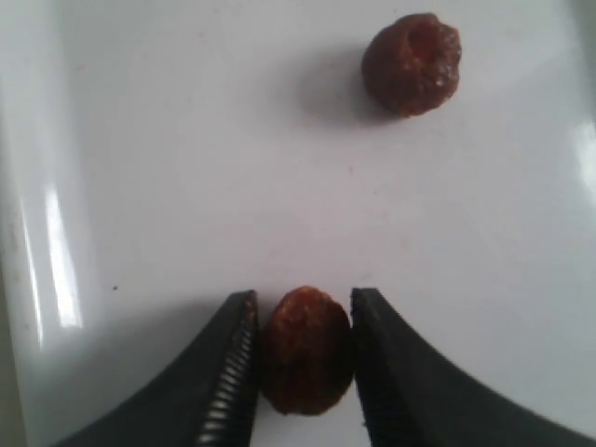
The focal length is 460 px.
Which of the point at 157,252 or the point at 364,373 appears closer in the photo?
the point at 364,373

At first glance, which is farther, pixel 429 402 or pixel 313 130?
pixel 313 130

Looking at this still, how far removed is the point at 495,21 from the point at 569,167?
5.0cm

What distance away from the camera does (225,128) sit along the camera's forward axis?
0.131 metres

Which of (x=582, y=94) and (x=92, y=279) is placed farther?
(x=582, y=94)

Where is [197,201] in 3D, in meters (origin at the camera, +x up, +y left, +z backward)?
(0.000, 0.028, -0.129)

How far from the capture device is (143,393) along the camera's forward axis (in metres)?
0.074

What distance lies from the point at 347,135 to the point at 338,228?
0.091 feet

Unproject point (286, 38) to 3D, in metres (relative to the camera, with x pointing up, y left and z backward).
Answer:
(0.048, 0.003, -0.136)

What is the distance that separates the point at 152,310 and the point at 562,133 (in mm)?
132

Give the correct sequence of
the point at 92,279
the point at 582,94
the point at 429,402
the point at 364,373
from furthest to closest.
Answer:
the point at 582,94, the point at 92,279, the point at 364,373, the point at 429,402

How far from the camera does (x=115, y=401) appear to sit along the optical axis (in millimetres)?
122

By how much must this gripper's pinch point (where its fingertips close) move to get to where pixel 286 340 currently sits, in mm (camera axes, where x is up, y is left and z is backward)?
(0, 4, 15)

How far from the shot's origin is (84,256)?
12.4 centimetres

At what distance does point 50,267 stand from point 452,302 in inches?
4.34

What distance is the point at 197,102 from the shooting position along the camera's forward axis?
13.1 centimetres

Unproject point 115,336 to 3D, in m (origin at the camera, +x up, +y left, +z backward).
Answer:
(-0.036, 0.049, -0.124)

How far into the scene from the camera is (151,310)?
0.125 m

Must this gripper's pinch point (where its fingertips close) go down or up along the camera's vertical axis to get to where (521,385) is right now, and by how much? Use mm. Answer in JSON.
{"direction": "down", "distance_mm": 21}

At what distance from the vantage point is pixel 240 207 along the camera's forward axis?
0.130m

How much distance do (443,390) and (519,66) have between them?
0.363 feet

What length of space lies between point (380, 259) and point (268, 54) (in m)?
0.068

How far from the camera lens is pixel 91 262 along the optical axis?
0.124 metres

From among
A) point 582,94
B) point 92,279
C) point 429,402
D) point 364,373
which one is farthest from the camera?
point 582,94

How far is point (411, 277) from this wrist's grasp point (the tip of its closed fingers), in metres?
0.036

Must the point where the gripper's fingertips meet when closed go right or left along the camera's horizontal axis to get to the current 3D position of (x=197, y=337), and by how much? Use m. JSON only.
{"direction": "left", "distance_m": 0.022}

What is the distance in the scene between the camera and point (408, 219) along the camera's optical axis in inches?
5.31
